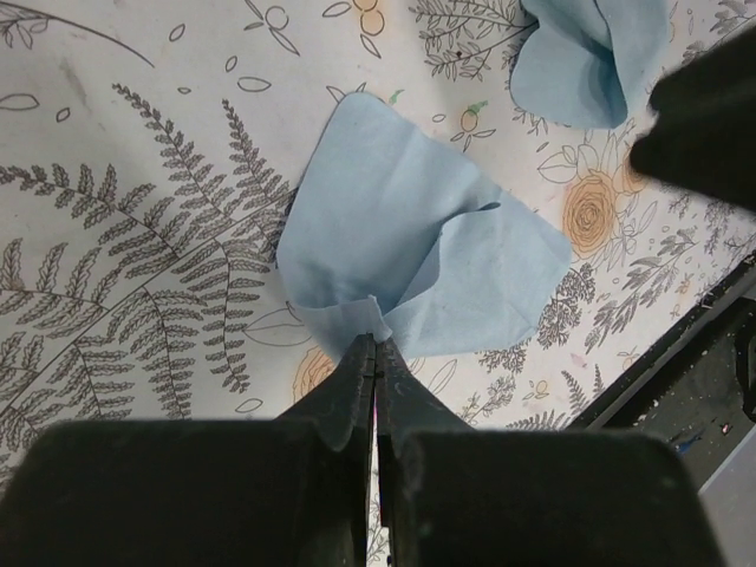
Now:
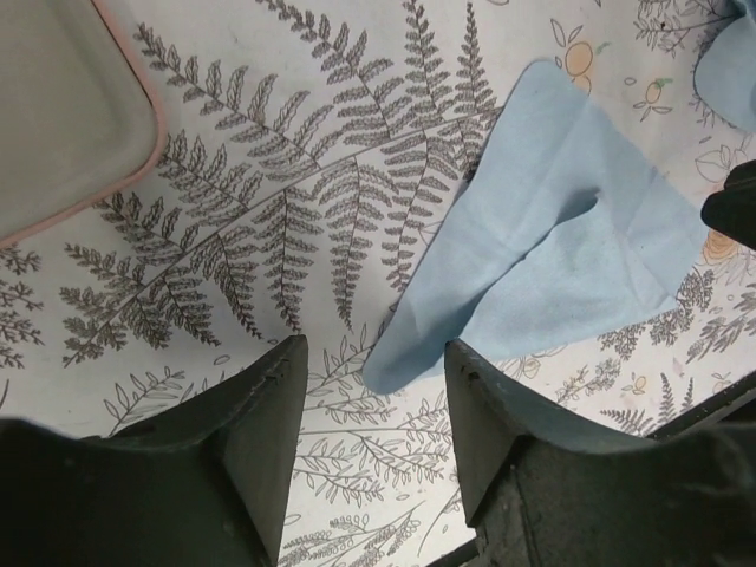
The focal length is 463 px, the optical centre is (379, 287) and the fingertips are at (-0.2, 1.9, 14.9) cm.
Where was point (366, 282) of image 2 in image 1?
[201, 396]
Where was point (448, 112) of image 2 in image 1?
[237, 212]
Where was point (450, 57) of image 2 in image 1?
[220, 159]
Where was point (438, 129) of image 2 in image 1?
[231, 231]
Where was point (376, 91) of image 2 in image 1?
[145, 218]
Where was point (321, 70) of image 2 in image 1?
[73, 217]
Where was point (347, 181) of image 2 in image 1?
[144, 312]
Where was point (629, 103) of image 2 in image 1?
[444, 139]
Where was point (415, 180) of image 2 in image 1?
[221, 287]
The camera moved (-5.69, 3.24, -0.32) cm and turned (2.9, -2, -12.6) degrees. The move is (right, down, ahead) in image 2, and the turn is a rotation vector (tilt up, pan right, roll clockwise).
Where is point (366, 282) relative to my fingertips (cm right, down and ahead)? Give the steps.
Match in image 1: (201, 396)
Lens distortion: small
Without the rotation = (201, 396) rotated by (-2.9, 2, 12.6) degrees = (195, 379)
Parallax in x = 195 - 366 = -171 px
Pixels from centre = 195 - 379 = -184 px
Depth = (focal length * move right - pixels from centre * move ahead) / parallax = (463 * (-5.69) - (-184) * (-0.32)) / (-171) = (-2634.47 - 58.88) / (-171) = -2693.35 / (-171) = 15.8 cm
Right of the camera = (x - centre x) * depth / focal length = (366 - 379) * 15.8 / 463 = -0.4 cm
Down from the camera = (y - centre y) * depth / focal length = (282 - 287) * 15.8 / 463 = -0.2 cm
From the fingertips = (right, down, depth) - fingertips = (-0.4, -0.2, 15.8) - (-0.2, 1.9, 14.9) = (-0.2, -2.1, 0.9) cm
Is that point where the fingertips would close? no
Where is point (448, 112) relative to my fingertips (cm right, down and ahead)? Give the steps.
Match in image 1: (237, 212)
Lens distortion: small
Without the rotation = (237, 212) rotated by (-2.9, 2, 12.6) degrees = (272, 209)
Parallax in x = 272 - 448 = -176 px
Pixels from centre = 272 - 379 = -107 px
Depth = (focal length * move right - pixels from centre * move ahead) / parallax = (463 * (-5.69) - (-107) * (-0.32)) / (-176) = (-2634.47 - 34.24) / (-176) = -2668.71 / (-176) = 15.2 cm
Right of the camera = (x - centre x) * depth / focal length = (448 - 379) * 15.2 / 463 = 2.3 cm
Down from the camera = (y - centre y) * depth / focal length = (112 - 287) * 15.2 / 463 = -5.7 cm
From the fingertips = (right, down, depth) - fingertips = (2.3, -5.7, 15.2) - (-0.2, 1.9, 14.9) = (2.5, -7.6, 0.3) cm
Is that point where the fingertips would close? no
